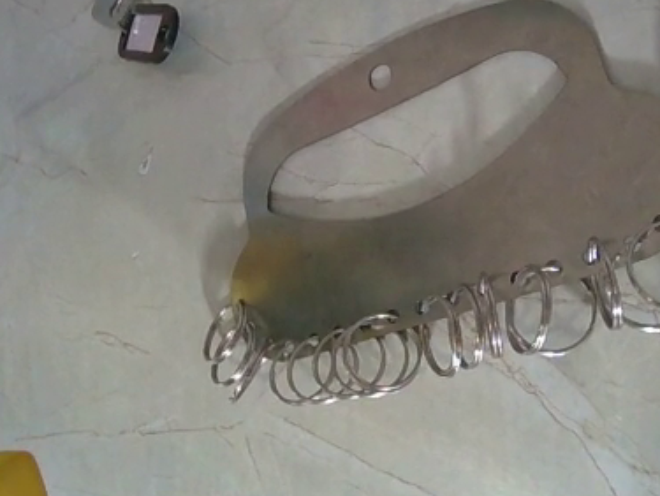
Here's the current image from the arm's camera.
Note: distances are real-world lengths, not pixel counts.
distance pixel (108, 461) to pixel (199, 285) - 0.09 m
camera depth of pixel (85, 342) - 0.29 m
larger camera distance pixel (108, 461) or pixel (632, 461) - pixel (108, 461)
